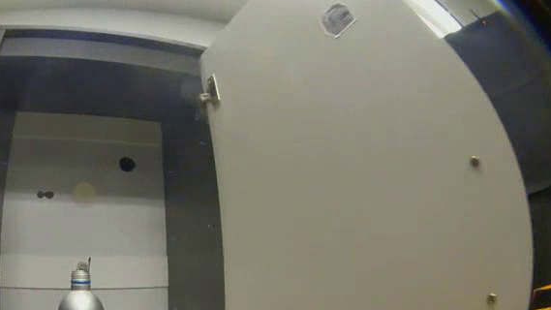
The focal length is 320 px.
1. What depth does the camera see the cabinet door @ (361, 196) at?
10.0 inches
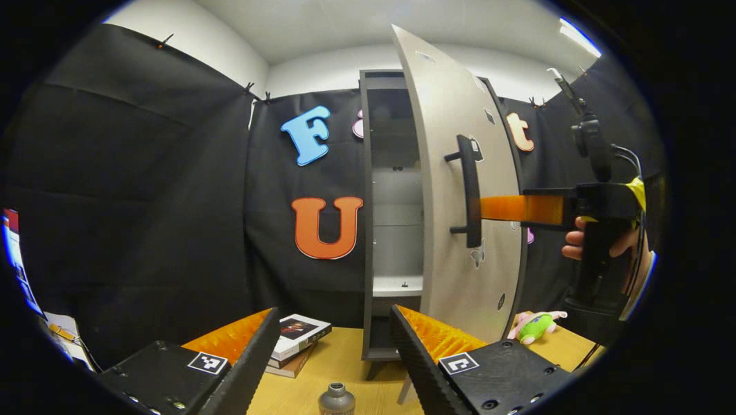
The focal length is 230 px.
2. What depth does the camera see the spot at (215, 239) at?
29.0 inches
